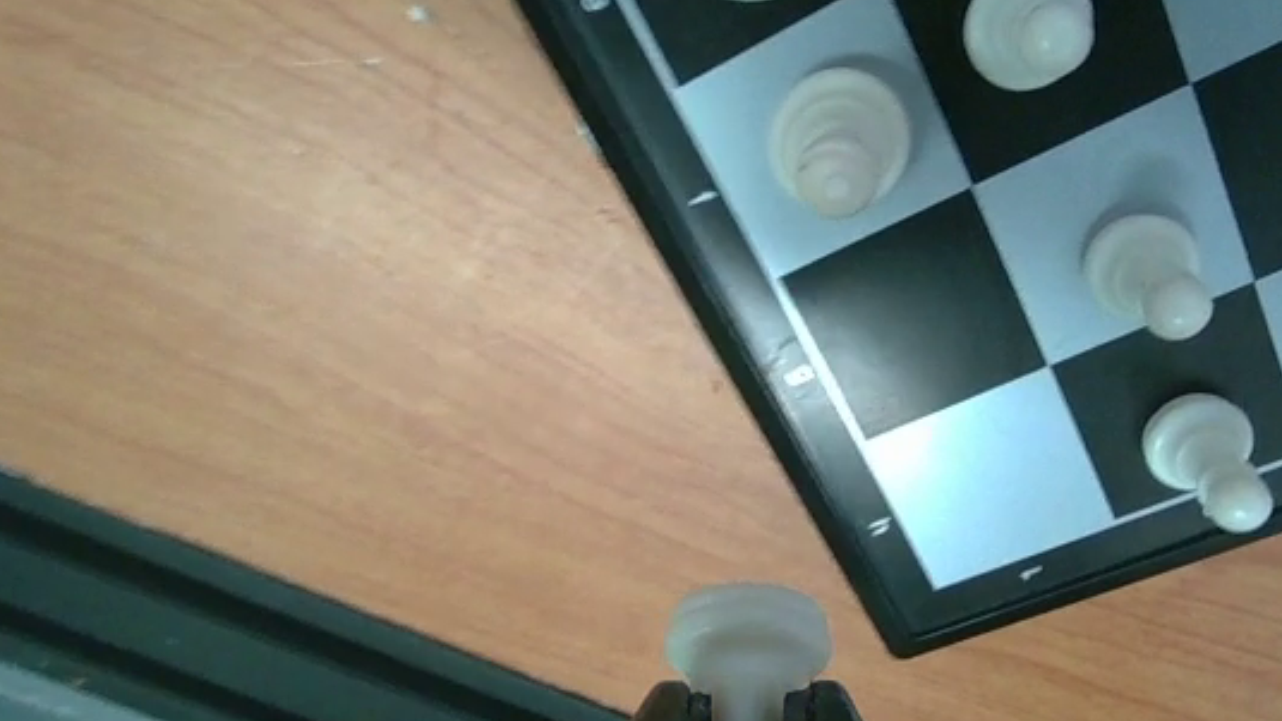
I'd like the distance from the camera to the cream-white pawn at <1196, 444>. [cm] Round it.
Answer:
14
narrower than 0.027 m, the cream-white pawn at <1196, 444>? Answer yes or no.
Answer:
Yes
